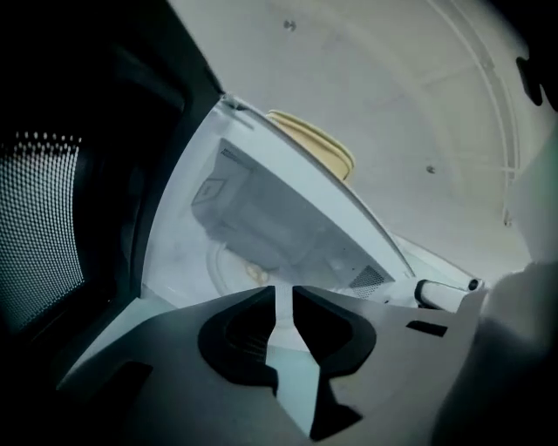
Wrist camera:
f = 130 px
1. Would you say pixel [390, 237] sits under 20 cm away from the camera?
Yep
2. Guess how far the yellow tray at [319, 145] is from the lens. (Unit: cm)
14.8 cm
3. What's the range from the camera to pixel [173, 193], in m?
0.087 m
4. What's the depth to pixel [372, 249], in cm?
12.3 cm
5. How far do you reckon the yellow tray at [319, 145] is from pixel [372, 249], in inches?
5.4 in
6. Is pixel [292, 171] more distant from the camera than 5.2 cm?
Yep
